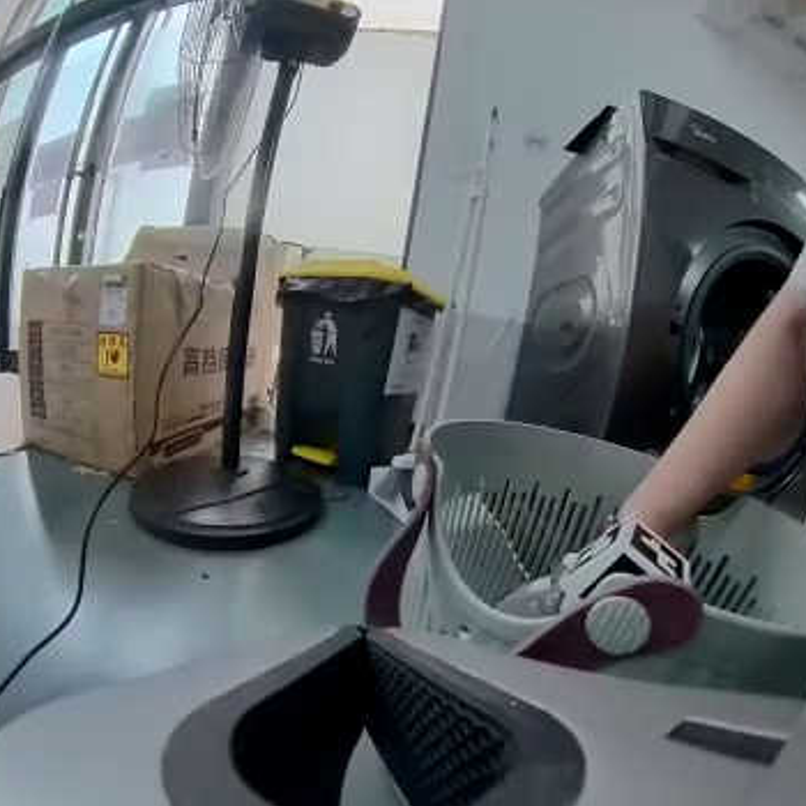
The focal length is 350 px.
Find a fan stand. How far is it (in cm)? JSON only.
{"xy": [233, 503], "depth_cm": 60.9}
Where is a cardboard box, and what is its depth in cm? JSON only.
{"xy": [95, 339], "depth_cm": 61.0}
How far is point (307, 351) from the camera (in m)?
0.863
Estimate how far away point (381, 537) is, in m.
0.684
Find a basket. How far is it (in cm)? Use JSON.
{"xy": [516, 493], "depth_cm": 36.3}
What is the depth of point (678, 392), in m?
0.401
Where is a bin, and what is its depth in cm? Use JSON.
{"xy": [358, 318], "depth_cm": 77.6}
